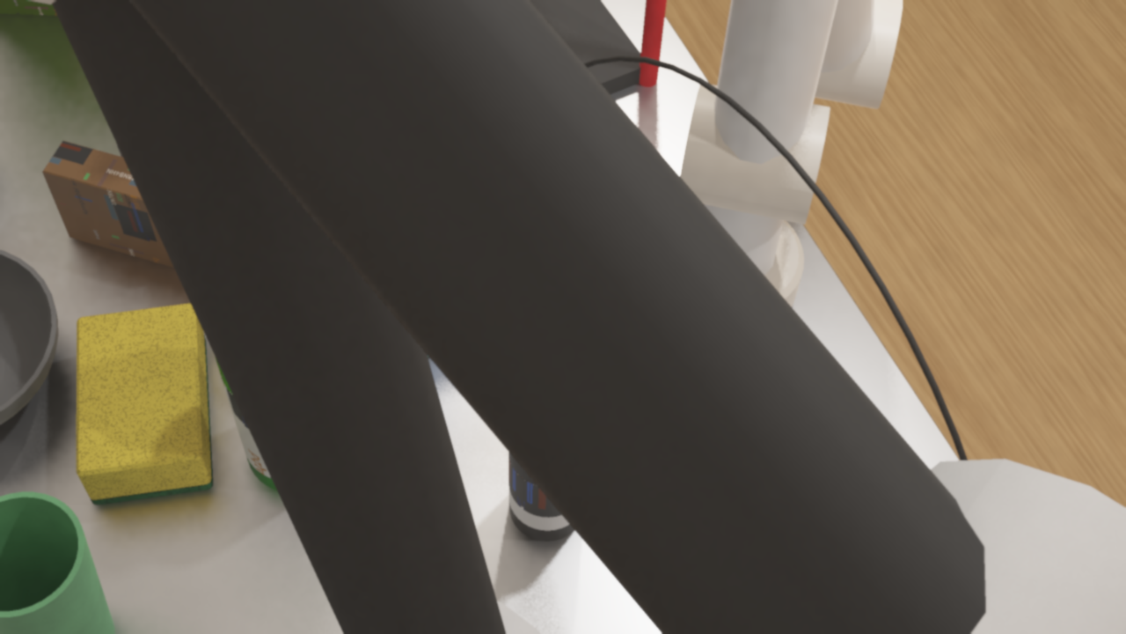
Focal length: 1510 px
distance from camera to the sponge near (x=142, y=404)? Roughly is fine. Answer: It's roughly 88 cm from the lens.
distance from camera to the spot at (x=592, y=263)? Roughly is fine. Answer: It's roughly 29 cm from the lens.
distance from camera to the spot at (x=998, y=446)? Roughly is fine. Answer: It's roughly 182 cm from the lens.
